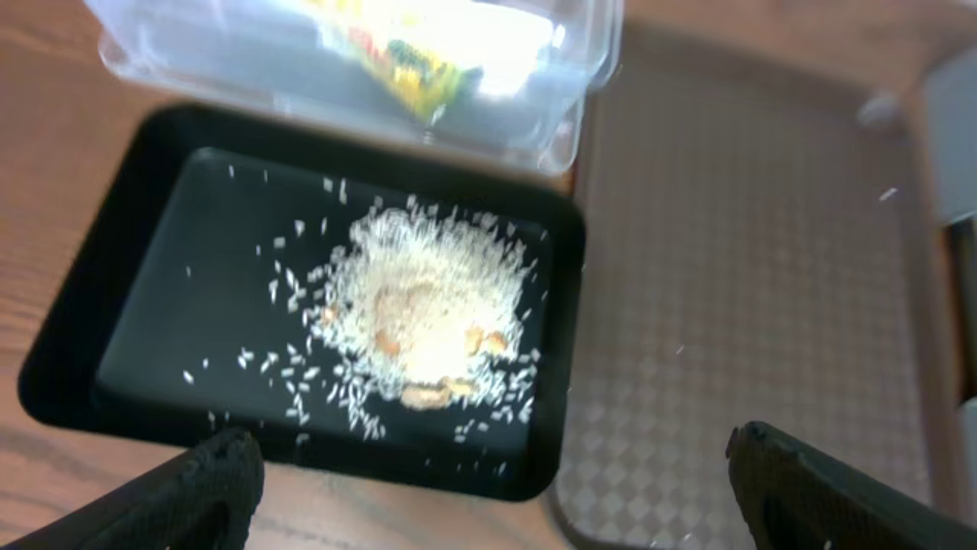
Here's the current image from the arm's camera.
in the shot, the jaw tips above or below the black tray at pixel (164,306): Below.
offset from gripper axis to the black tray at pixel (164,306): 0.192 m left, 0.070 m down.
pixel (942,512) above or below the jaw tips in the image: Below.
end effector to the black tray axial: 0.179 m.
